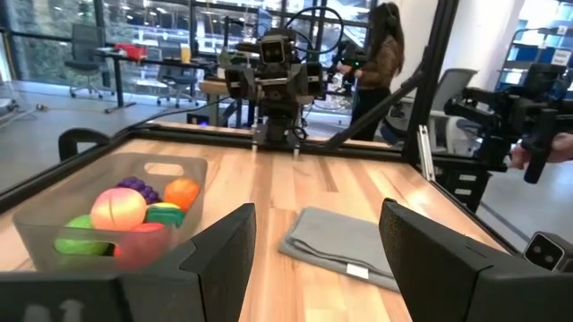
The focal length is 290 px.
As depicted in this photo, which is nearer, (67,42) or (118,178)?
(118,178)

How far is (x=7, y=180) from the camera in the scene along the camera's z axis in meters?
2.144

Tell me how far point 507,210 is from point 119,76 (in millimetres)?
5408

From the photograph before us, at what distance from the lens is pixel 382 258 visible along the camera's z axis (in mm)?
370

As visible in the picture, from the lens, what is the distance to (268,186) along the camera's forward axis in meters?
0.559

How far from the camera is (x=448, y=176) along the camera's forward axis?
0.797m

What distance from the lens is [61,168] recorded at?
50.6 centimetres

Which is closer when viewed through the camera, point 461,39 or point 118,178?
point 118,178

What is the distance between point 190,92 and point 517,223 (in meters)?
4.655

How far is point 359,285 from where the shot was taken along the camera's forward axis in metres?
0.334

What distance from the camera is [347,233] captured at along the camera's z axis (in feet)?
1.351

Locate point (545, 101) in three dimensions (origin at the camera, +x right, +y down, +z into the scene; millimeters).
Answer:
(658, -160, 737)

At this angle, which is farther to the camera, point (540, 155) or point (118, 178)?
point (540, 155)

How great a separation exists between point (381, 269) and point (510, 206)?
295.7 centimetres

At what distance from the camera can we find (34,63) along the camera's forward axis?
174.08 inches

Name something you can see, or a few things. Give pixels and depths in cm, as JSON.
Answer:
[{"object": "tub", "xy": [54, 215], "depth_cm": 31.4}, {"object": "produce", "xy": [117, 210], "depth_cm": 29.2}]

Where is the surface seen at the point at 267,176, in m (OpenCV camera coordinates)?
(-0.046, 0.026, 0.600)

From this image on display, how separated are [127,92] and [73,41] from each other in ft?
3.236
